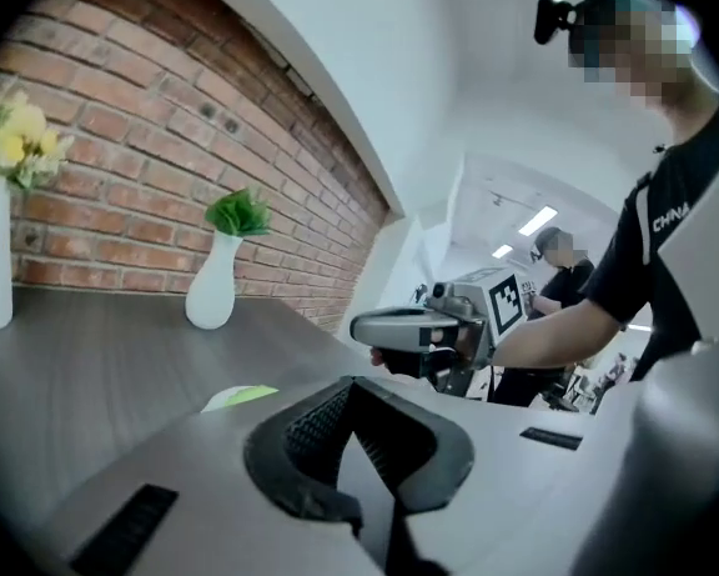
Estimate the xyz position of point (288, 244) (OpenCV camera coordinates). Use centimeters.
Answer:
(-26.6, -16.6, 67.7)

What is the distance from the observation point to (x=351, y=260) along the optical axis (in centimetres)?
114.6

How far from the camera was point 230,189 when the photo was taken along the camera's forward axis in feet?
1.341

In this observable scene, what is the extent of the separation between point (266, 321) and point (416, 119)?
1.185m

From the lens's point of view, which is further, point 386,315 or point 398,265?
point 398,265

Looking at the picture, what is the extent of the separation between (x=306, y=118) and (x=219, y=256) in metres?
0.531

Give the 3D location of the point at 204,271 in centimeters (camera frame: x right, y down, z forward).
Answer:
(-31.4, -3.3, 31.6)

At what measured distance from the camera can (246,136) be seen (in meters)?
0.372

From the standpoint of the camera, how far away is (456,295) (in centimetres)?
21.3

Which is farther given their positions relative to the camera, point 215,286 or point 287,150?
point 287,150

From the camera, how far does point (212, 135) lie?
0.302m

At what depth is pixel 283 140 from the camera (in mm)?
466

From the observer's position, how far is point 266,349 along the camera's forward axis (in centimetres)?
38.9

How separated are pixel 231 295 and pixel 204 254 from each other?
0.178 meters

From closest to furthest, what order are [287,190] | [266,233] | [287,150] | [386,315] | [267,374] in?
[386,315] < [267,374] < [266,233] < [287,150] < [287,190]

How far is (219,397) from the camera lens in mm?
208

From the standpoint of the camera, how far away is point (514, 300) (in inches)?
6.92

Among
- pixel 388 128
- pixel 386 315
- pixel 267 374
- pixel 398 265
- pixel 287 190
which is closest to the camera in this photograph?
pixel 386 315

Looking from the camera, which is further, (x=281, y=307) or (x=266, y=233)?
(x=281, y=307)

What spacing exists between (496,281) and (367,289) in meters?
1.173

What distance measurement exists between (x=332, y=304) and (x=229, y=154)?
94.3 cm

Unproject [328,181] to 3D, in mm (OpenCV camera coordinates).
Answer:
(-123, -437, 709)

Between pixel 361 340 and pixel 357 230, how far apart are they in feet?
3.154
